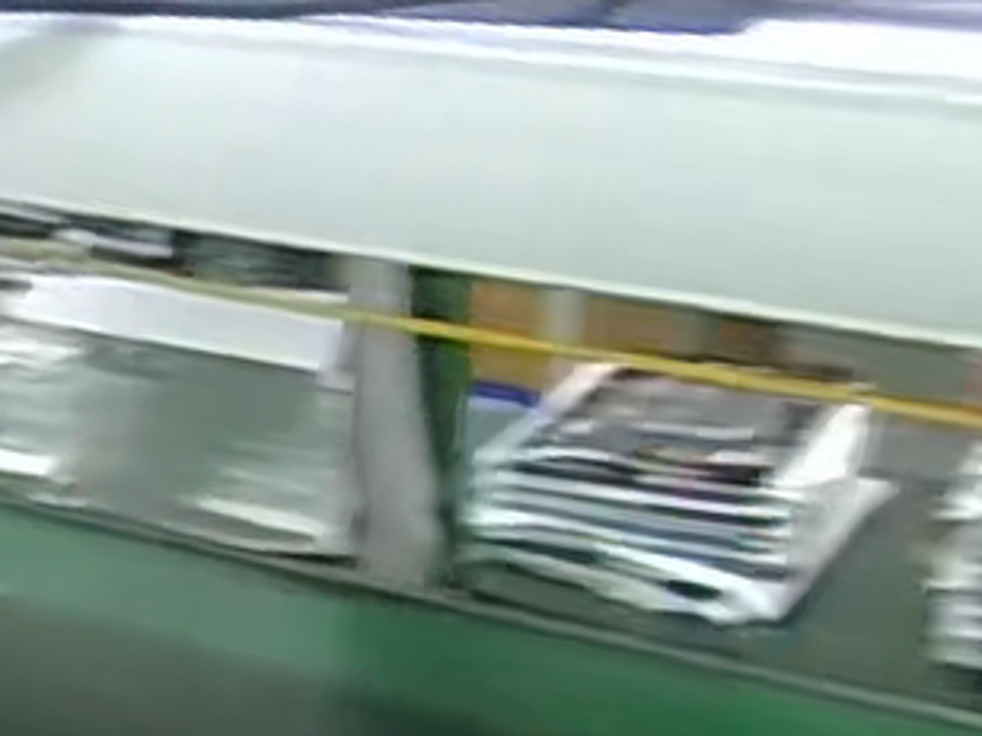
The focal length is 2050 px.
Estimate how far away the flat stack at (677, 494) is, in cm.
132.0
